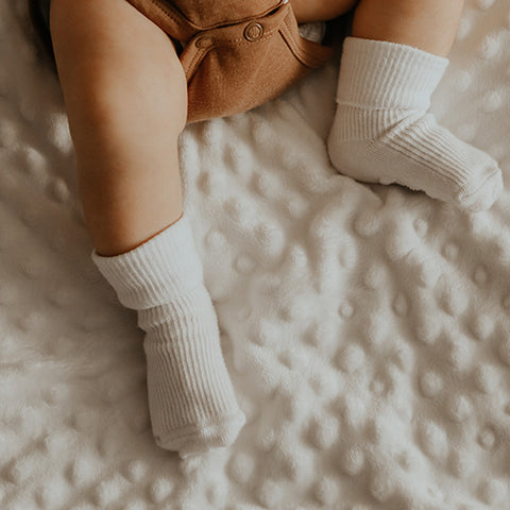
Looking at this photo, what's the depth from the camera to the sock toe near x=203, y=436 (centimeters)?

66.0 centimeters

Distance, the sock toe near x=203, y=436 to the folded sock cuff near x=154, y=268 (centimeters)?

11.0 centimeters

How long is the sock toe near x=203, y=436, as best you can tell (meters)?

0.056 meters

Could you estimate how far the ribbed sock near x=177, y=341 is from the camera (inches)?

26.1 inches

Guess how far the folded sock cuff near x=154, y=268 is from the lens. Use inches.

25.4 inches

